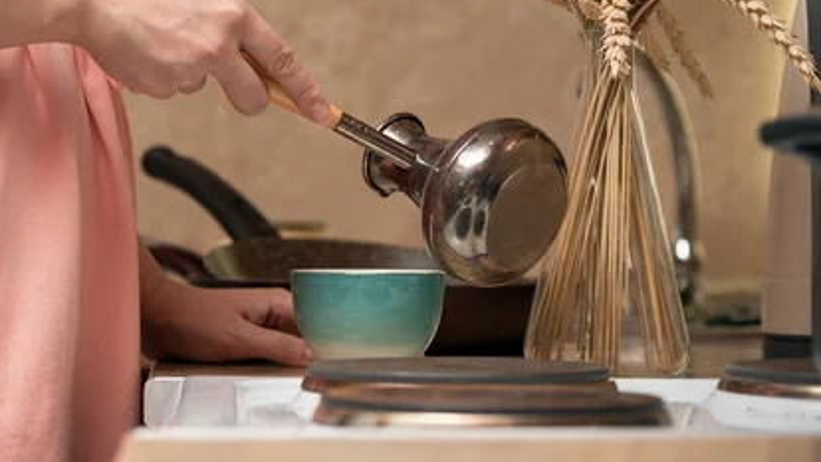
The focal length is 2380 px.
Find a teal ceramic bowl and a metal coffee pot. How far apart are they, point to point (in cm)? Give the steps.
Teal ceramic bowl: at (367, 312), depth ≈ 157.7 cm
Metal coffee pot: at (467, 187), depth ≈ 154.0 cm
Offset in the image plane ≈ 10.5 cm
Depth offset = 157.7 - 154.0 = 3.7 cm
Straight-line distance = √(offset in the image plane² + depth offset²) = √(10.5² + 3.7²) = 11.1 cm
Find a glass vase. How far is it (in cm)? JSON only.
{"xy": [609, 244], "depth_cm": 161.1}
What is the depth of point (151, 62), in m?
1.446
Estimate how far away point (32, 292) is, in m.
1.461
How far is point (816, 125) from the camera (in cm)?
105.8
